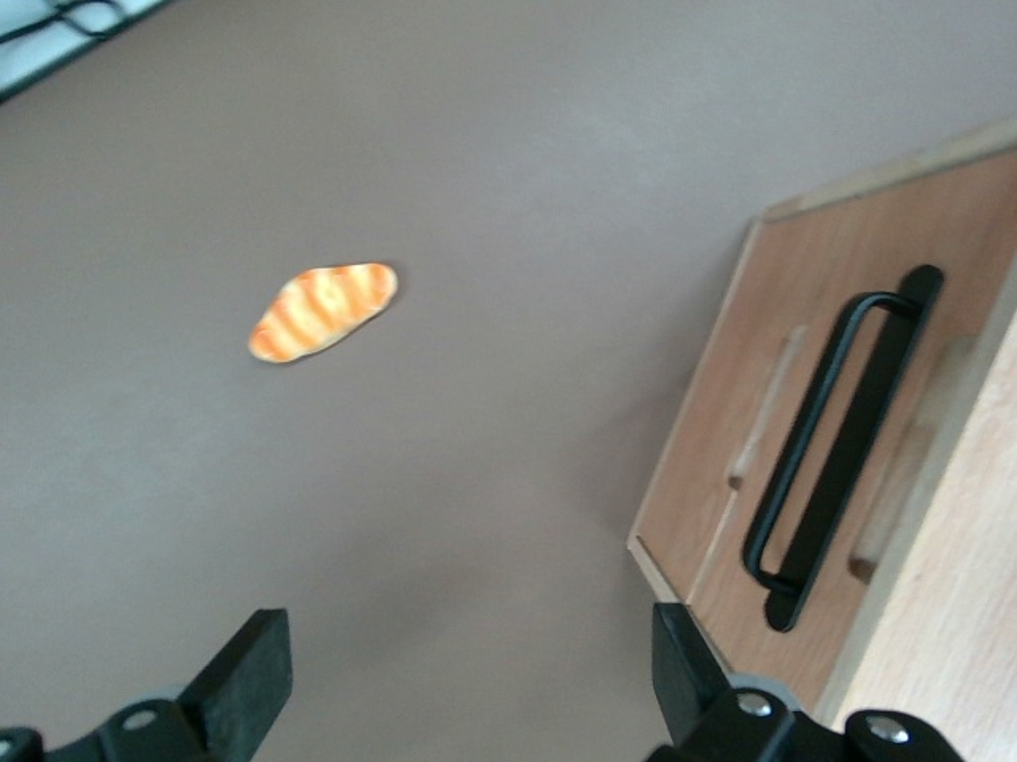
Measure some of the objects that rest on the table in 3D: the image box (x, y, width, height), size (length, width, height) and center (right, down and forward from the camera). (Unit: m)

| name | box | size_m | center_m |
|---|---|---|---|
| orange striped bread toy | [248, 264, 149, 100] | [0.134, 0.062, 0.034] | [-0.162, -0.063, 0.536] |

